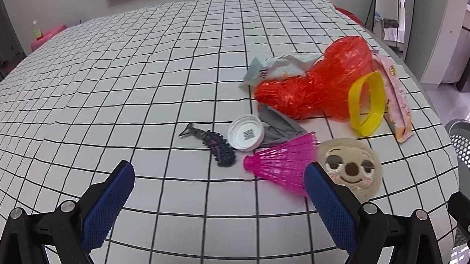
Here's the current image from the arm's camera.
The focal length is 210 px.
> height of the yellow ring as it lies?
5.2 centimeters.
